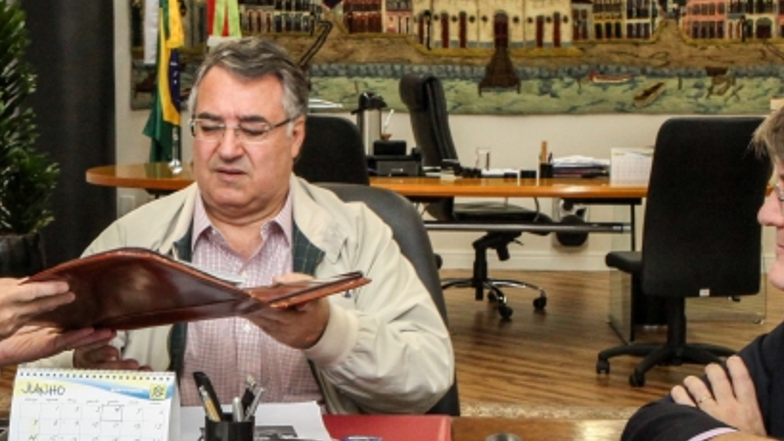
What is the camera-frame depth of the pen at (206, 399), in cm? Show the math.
Edge pixels: (199, 371), (217, 421)
Real size across the view ≈ 7.7 cm
Size in pixels = √((217 - 199)² + (421 - 371)²) = 53 px
Focal length ≈ 1580 px
Distance from the camera = focal length × real size / size in pixels = 1580 × 7.7 / 53 = 229.5 cm
